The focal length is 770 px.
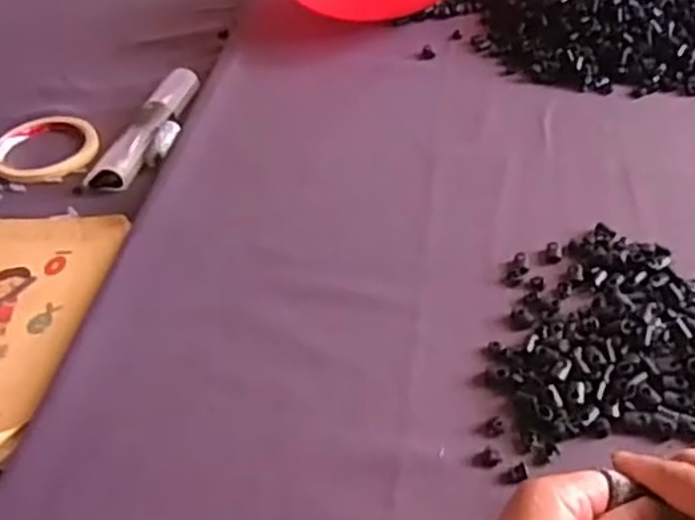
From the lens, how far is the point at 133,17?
90.7 centimetres

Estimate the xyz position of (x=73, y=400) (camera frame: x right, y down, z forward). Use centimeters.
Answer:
(-17.1, 8.7, 51.9)

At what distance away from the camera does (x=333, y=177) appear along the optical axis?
2.090ft

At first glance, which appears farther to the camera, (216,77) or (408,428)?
(216,77)

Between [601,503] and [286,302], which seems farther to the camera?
[286,302]

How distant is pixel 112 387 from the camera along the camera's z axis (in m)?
0.523

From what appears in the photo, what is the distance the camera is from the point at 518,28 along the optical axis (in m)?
0.737

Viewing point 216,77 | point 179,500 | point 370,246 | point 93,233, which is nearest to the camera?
point 179,500

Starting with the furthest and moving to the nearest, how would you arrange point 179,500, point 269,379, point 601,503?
1. point 269,379
2. point 179,500
3. point 601,503

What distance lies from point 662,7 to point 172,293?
0.525 meters

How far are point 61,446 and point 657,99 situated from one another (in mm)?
546

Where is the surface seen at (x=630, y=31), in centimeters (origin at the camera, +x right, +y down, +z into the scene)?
(27.0, -21.8, 69.0)

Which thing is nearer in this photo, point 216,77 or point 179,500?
point 179,500

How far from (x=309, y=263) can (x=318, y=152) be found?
0.435 ft

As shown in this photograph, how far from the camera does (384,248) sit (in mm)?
576

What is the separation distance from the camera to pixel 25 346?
0.579m

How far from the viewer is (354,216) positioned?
602 mm

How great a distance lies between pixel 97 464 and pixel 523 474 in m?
0.252

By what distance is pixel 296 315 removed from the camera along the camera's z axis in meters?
0.552

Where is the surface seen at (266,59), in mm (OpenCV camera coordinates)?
(-82, -208, 785)

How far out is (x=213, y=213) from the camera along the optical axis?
2.058 feet

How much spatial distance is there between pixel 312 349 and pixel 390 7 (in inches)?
15.16

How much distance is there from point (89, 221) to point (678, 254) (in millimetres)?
464
